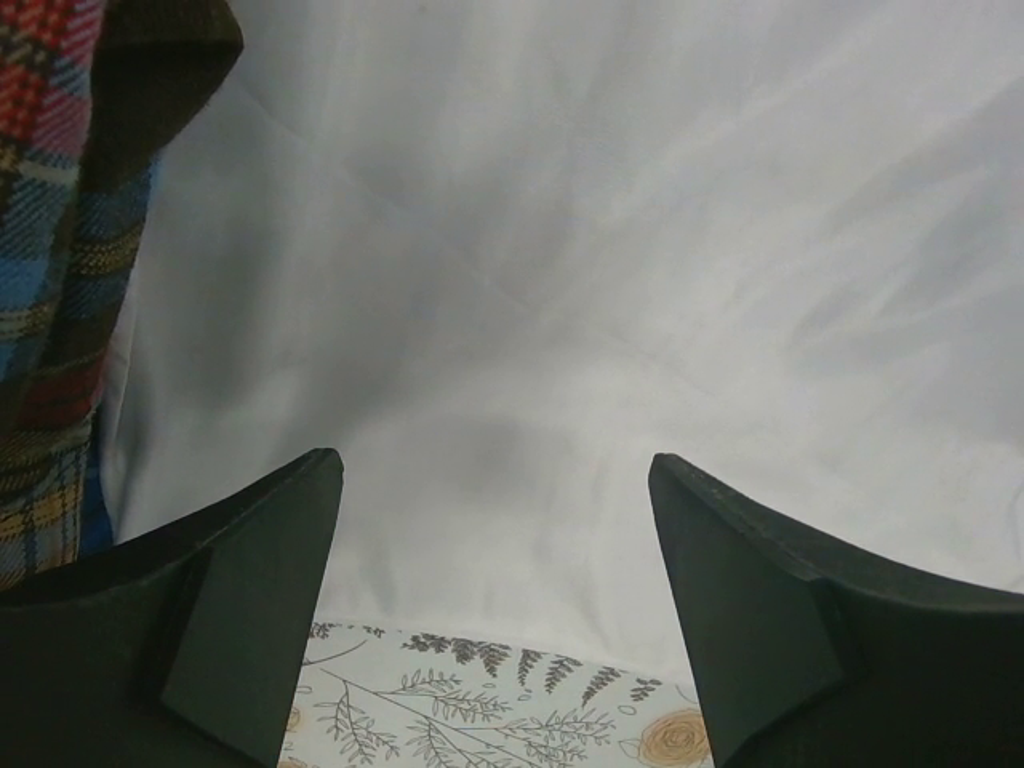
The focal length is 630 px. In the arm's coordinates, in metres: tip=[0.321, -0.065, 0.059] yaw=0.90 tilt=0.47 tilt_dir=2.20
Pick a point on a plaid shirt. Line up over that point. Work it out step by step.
Plaid shirt: at (84, 124)
Where the gripper would land: (476, 391)
Offset right in the picture: about -0.052 m
Offset up in the picture: about 0.076 m
Picture right, in the arm's axes = (cos(yaw), sin(yaw)) = (cos(0.90), sin(0.90)) = (0.622, 0.783)
Picture up, in the arm's axes = (-sin(yaw), cos(yaw)) = (-0.783, 0.622)
Move = offset right * picture right + offset up * picture up = -0.052 * (0.622, 0.783) + 0.076 * (-0.783, 0.622) = (-0.092, 0.007) m
Target = tip + move = (0.321, -0.065) + (-0.092, 0.007) = (0.229, -0.058) m
Length of the move = sqrt((-0.092)^2 + 0.007^2) = 0.092 m
Lined up before moving (within 0.02 m)? 0.092 >= 0.02, so no
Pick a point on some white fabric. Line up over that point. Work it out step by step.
White fabric: at (503, 252)
Where the gripper would land: (476, 391)
Offset right in the picture: about 0.008 m
Offset up in the picture: about 0.042 m
Picture right, in the arm's axes = (cos(yaw), sin(yaw)) = (cos(0.90), sin(0.90)) = (0.622, 0.783)
Picture up, in the arm's axes = (-sin(yaw), cos(yaw)) = (-0.783, 0.622)
Move = offset right * picture right + offset up * picture up = 0.008 * (0.622, 0.783) + 0.042 * (-0.783, 0.622) = (-0.028, 0.032) m
Target = tip + move = (0.321, -0.065) + (-0.028, 0.032) = (0.293, -0.033) m
Length of the move = sqrt((-0.028)^2 + 0.032^2) = 0.043 m
Lined up before moving (within 0.02 m)? 0.043 >= 0.02, so no
